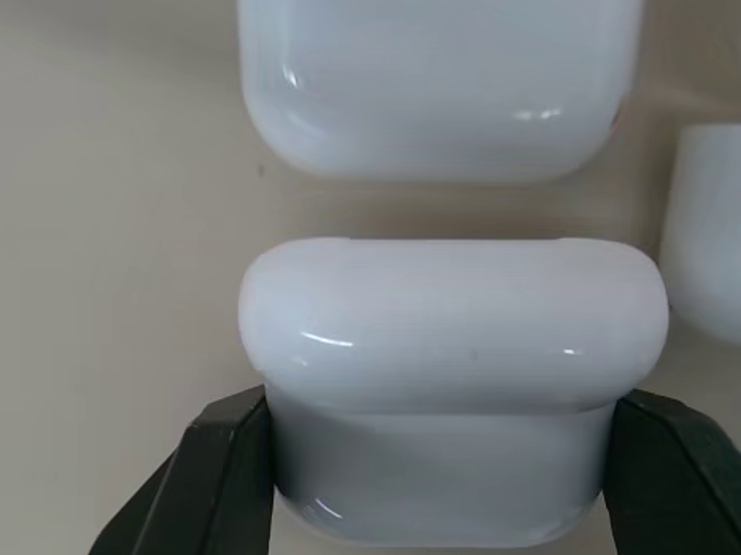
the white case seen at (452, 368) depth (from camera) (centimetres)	7
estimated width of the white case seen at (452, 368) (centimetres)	5
